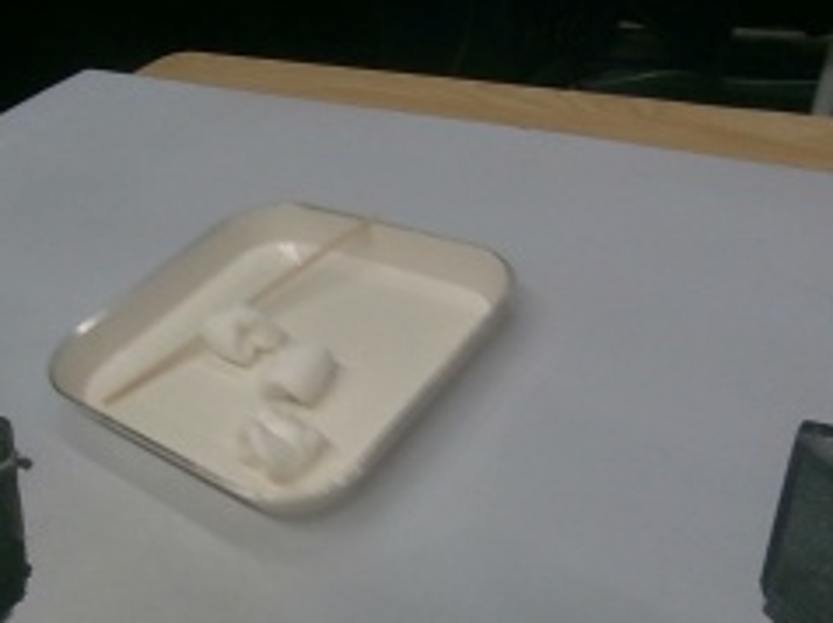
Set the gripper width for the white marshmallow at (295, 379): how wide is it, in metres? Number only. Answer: 0.027
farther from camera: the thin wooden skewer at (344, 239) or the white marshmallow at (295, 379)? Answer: thin wooden skewer
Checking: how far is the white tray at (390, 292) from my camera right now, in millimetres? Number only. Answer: 332
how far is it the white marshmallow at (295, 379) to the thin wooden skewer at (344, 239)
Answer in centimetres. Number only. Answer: 9.4
